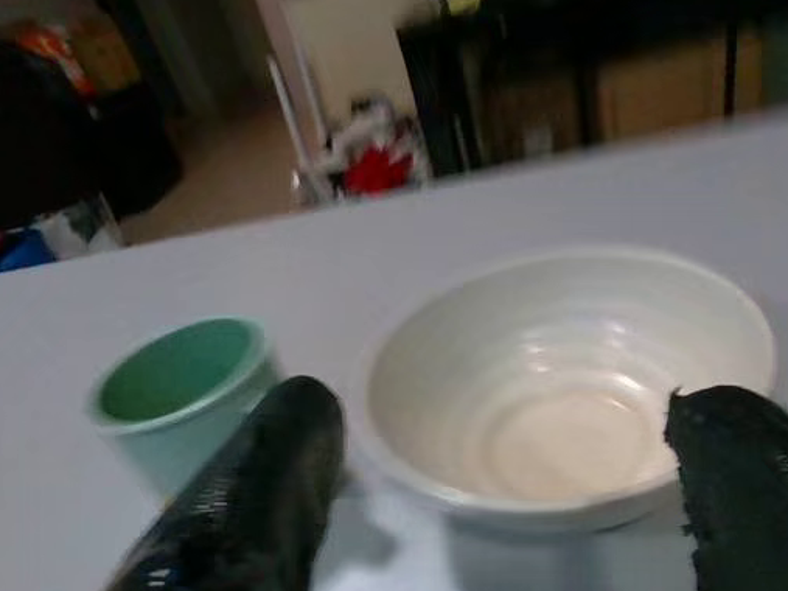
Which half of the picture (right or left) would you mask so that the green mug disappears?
left
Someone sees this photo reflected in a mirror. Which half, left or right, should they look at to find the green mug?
right
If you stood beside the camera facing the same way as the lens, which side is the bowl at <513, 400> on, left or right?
right
